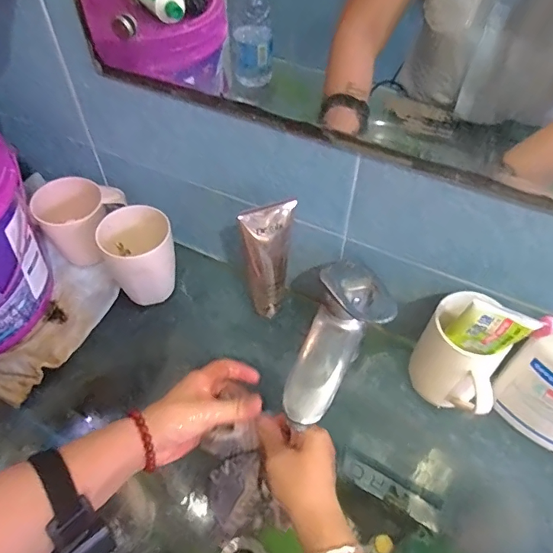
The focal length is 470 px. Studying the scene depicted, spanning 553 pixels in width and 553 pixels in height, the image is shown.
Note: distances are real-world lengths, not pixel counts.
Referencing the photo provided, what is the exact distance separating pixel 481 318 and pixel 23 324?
473 millimetres

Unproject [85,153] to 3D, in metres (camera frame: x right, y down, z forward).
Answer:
(-0.258, -0.167, 0.632)

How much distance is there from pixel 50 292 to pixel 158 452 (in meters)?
0.264

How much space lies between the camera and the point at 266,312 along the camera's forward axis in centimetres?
56.6

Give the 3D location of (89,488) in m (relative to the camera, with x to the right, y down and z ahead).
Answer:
(-0.152, 0.173, 0.380)

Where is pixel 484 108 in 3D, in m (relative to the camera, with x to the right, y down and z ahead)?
(0.354, -0.287, 0.797)

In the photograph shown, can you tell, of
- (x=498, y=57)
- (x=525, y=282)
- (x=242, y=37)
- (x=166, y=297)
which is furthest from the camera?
(x=242, y=37)

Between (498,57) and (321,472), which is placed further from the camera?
(498,57)

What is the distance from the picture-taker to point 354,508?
77.9 centimetres

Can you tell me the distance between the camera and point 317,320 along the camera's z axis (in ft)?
1.546

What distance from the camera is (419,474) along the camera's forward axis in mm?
765

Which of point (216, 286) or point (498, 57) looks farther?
point (498, 57)

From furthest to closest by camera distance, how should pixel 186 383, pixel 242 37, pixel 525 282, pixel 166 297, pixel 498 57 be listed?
1. pixel 242 37
2. pixel 498 57
3. pixel 166 297
4. pixel 186 383
5. pixel 525 282

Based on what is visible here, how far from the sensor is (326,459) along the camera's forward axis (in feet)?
1.412

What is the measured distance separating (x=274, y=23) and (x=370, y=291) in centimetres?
166.8

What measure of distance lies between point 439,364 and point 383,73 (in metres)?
0.591

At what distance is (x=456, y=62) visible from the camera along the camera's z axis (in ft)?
2.490

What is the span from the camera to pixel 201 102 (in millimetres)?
439

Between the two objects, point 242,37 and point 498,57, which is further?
point 242,37

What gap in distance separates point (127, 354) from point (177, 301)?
0.286 feet

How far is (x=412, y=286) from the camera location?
0.485 m

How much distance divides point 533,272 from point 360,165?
0.173m

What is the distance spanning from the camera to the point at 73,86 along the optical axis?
516 millimetres
